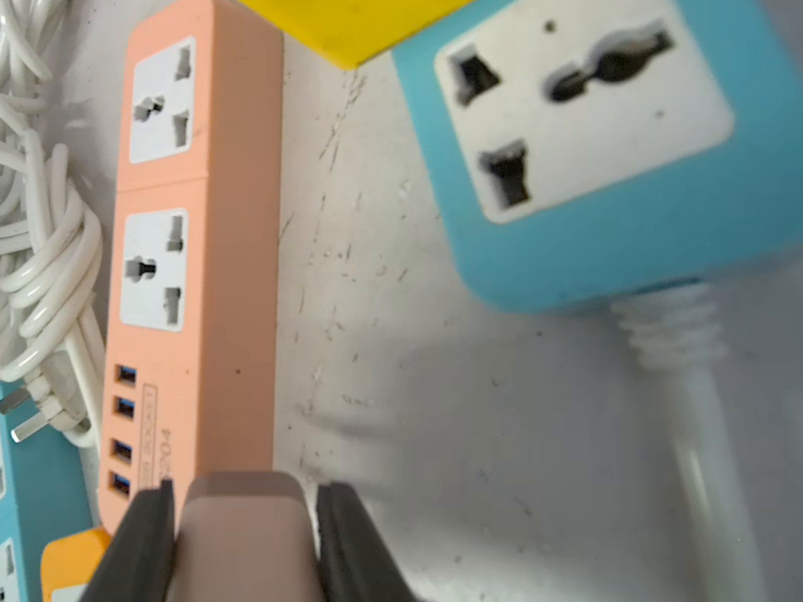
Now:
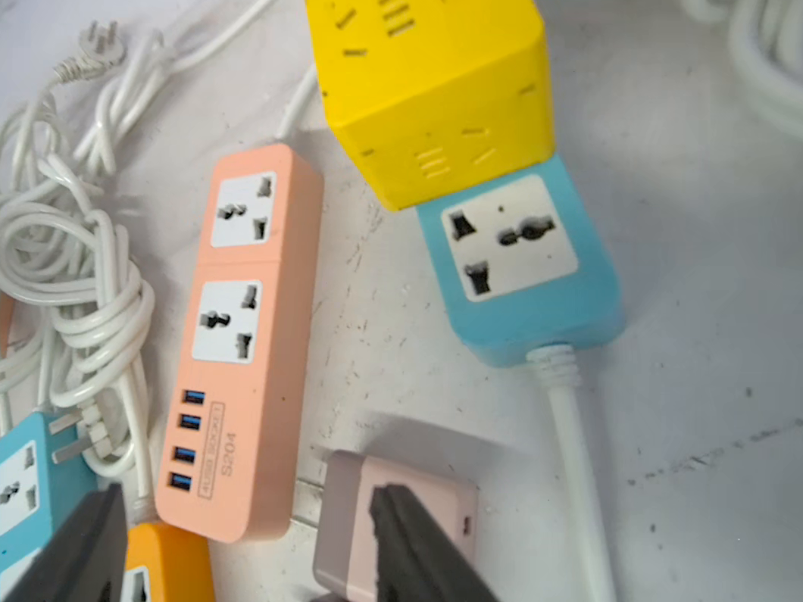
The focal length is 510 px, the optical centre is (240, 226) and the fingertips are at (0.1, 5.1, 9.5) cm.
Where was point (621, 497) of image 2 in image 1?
out of view
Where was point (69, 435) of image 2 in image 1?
[29, 408]
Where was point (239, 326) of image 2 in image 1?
[166, 277]
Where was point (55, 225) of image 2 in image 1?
out of view
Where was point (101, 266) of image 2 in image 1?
[31, 203]
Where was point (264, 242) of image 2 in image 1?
[187, 149]
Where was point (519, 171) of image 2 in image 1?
out of view
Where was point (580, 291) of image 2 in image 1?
[737, 177]
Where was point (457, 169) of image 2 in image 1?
out of view
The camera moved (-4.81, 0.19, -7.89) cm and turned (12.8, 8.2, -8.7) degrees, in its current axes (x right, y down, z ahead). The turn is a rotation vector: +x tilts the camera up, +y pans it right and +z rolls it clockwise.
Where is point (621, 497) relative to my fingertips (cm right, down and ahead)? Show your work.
Same point in image 1: out of view, so can't triangulate
Estimated depth ≈ 15.5 cm
Right of the camera ≈ 11.6 cm
Down from the camera ≈ 7.7 cm
Offset = (right, down, depth) - fingertips = (11.6, 7.7, 15.5) - (0.1, 5.1, 9.5) = (11.5, 2.6, 6.0) cm
Between the fingers? no
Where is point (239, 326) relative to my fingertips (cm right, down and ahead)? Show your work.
Same point in image 1: (166, 277)
Lens distortion: small
With the camera's turn undone = (166, 277) rotated by (-12.8, -8.2, 8.7) degrees = (67, 381)
Shift in x = 67 - 239 = -172 px
Pixels from centre = 67 - 240 = -173 px
Depth = (focal length × move right - pixels from centre × move ahead) / shift = (510 × (-4.81) - (-173) × (-7.89)) / (-172) = (-2453.1 - 1364.97) / (-172) = -3818.07 / (-172) = 22.2 cm
Right of the camera ≈ 0.0 cm
Down from the camera ≈ 4.1 cm
Offset = (right, down, depth) - fingertips = (0.0, 4.1, 22.2) - (0.1, 5.1, 9.5) = (-0.1, -1.0, 12.7) cm
Between the fingers? no
